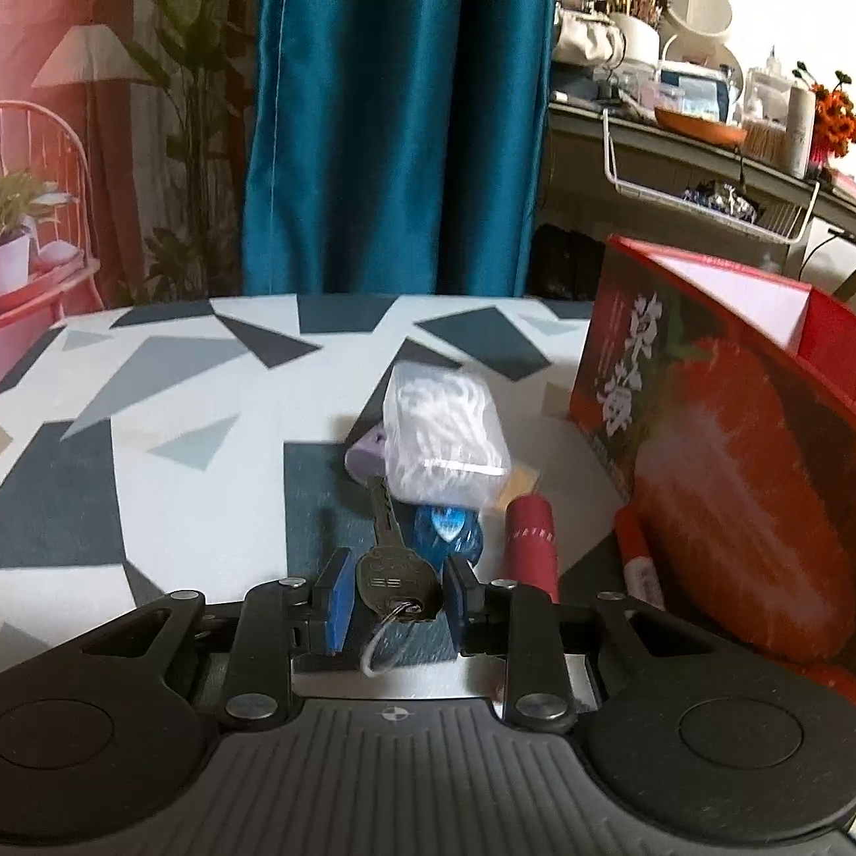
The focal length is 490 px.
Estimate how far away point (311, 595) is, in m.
0.10
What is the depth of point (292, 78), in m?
0.34
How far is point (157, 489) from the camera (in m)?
0.24
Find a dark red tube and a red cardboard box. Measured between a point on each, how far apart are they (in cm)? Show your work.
Dark red tube: pixel (531, 560), depth ≈ 19.3 cm
Red cardboard box: pixel (762, 429), depth ≈ 14.9 cm
Gap across the image ≈ 9.8 cm
Depth gap = 19.3 - 14.9 = 4.4 cm
Straight-line distance = √(gap across the image² + depth gap²) = √(9.8² + 4.4²) = 10.7 cm
